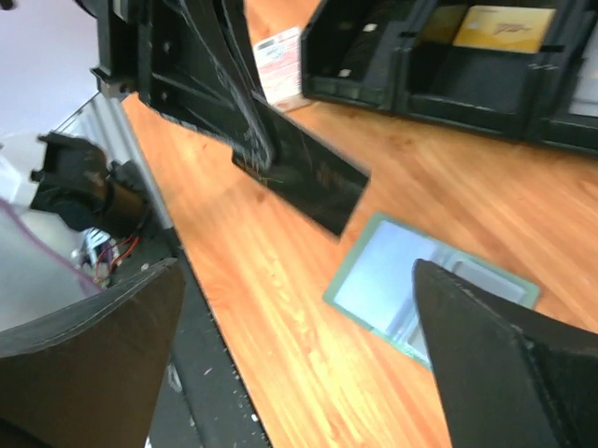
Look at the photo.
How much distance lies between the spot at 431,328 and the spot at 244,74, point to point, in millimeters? 156mm
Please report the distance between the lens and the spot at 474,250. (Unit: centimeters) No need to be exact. 35cm
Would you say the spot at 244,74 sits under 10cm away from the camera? no
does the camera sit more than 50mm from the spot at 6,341 yes
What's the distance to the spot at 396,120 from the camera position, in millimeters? 436mm
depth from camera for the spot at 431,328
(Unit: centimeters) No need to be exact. 13cm
